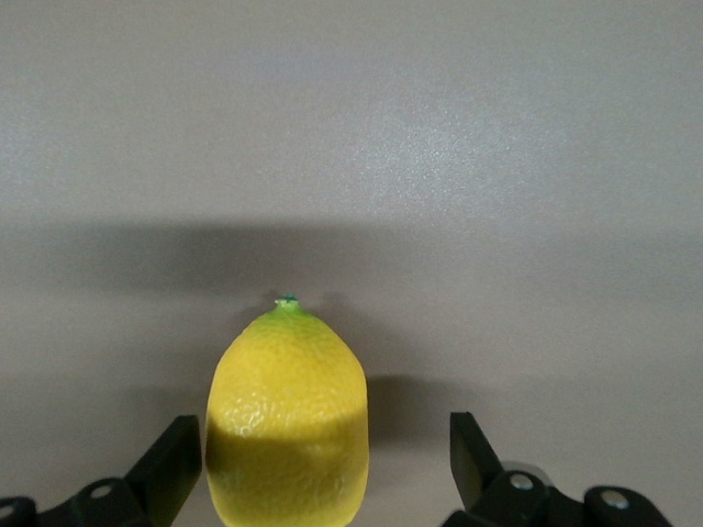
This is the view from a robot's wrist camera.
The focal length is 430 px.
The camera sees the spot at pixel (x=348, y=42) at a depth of 168mm.
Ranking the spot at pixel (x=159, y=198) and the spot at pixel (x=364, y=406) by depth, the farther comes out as the spot at pixel (x=159, y=198).
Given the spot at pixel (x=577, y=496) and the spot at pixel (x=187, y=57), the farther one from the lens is the spot at pixel (x=577, y=496).
